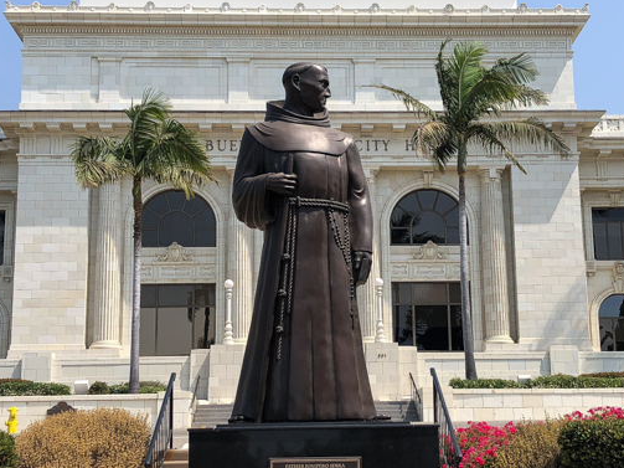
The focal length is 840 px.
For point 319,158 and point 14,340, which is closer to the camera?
point 319,158

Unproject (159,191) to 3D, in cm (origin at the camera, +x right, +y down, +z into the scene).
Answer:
(-680, -186, 3790)

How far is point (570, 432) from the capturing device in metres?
11.8

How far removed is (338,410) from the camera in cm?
710

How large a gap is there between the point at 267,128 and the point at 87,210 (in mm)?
30031

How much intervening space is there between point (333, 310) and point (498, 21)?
3397cm

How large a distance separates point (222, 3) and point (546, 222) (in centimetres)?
1840

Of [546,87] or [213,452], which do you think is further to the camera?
[546,87]

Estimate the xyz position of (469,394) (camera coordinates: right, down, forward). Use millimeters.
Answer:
(3899, 3953, 20319)

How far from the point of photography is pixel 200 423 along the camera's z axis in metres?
19.8

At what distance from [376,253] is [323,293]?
3090 cm

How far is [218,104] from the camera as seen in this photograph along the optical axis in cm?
3781

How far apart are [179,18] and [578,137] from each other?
18855mm

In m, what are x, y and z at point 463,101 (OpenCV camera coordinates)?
(4.85, -4.23, 26.77)

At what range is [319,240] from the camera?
7.47 metres

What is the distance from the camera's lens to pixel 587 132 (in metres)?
37.9

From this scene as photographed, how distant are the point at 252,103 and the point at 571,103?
47.4 feet

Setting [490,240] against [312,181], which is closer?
[312,181]

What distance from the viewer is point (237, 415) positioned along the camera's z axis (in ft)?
23.7

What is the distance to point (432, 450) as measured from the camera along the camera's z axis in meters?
6.84

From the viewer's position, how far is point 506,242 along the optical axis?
37121 mm
